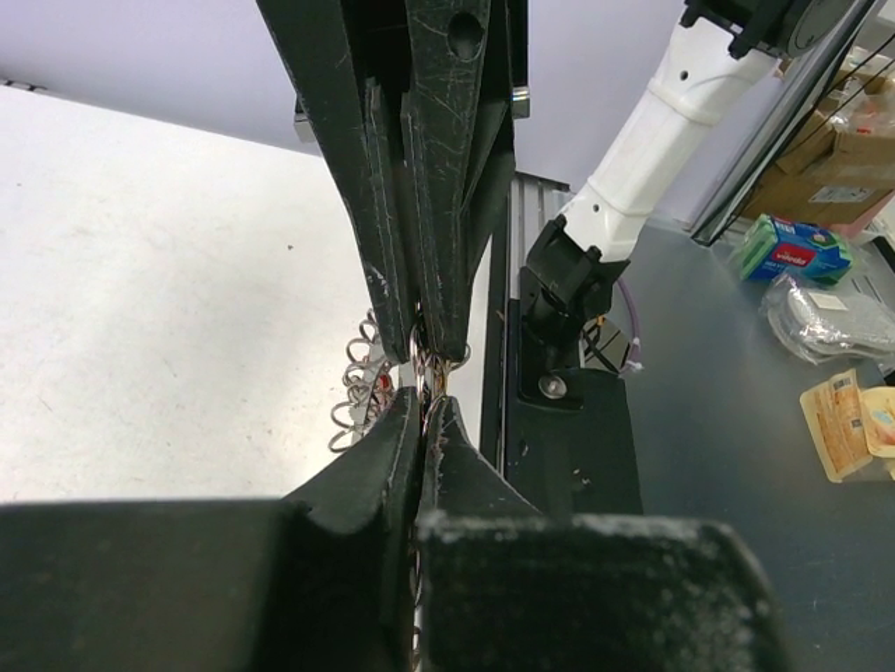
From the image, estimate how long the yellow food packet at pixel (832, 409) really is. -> 10.2 cm or so.
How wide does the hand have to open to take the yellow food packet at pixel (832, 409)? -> 5.9 cm
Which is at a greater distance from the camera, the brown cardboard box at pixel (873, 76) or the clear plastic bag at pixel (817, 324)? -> The brown cardboard box is farther.
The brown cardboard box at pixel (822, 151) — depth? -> Roughly 80.3 cm.
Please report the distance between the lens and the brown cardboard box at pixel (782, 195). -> 87.8 cm from the camera.
